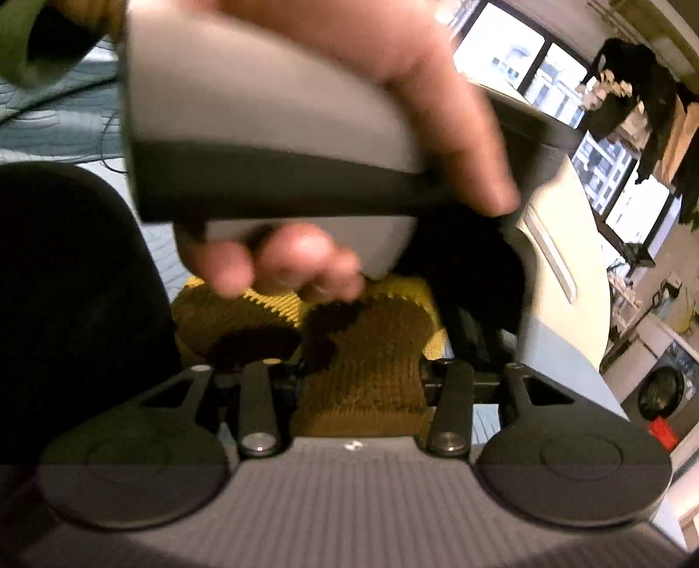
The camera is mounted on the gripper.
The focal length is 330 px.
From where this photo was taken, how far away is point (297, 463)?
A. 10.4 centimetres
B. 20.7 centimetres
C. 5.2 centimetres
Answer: C
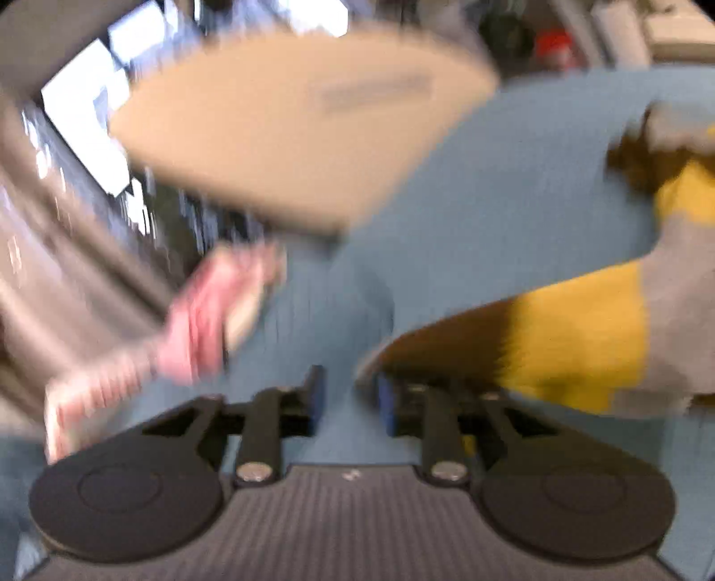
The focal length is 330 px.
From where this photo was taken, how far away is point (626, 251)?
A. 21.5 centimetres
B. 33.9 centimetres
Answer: A
